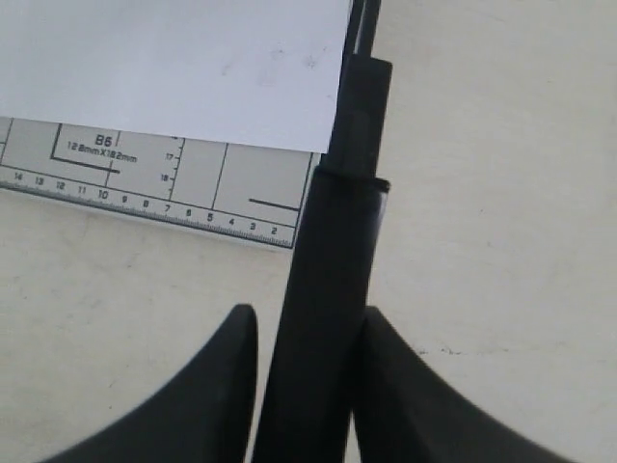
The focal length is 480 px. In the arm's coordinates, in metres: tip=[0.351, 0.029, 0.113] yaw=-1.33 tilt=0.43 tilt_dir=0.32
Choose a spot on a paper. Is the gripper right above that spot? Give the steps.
Paper: pixel (232, 71)
Going straight down, the gripper lands at: (304, 340)
Error right in the picture ≈ -0.037 m
Error up in the picture ≈ 0.107 m
Picture right, in the arm's axes = (cos(yaw), sin(yaw)) = (cos(-1.33), sin(-1.33)) = (0.238, -0.971)
Picture up, in the arm's axes = (-sin(yaw), cos(yaw)) = (0.971, 0.238)
Move = error right * picture right + error up * picture up = -0.037 * (0.238, -0.971) + 0.107 * (0.971, 0.238) = (0.095, 0.061) m
New position = tip + move = (0.351, 0.029) + (0.095, 0.061) = (0.446, 0.090) m
Length of the move = sqrt(0.095^2 + 0.061^2) = 0.113 m
Lined up (within 0.02 m)? 0.113 >= 0.02, so no
